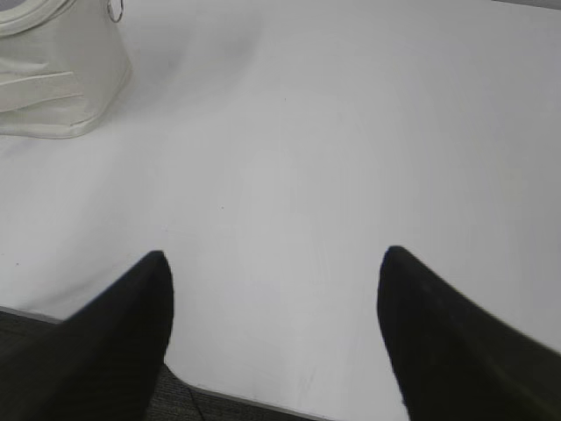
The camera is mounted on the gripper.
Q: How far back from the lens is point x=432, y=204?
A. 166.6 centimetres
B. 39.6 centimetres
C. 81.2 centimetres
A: B
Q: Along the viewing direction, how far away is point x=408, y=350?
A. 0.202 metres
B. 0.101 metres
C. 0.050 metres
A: B
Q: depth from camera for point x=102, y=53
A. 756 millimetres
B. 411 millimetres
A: B
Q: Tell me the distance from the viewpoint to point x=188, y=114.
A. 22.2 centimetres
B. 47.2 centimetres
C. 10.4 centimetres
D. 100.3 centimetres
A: B
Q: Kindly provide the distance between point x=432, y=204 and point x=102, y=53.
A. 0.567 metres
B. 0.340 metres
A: B
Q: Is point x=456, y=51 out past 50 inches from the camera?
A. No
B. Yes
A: A
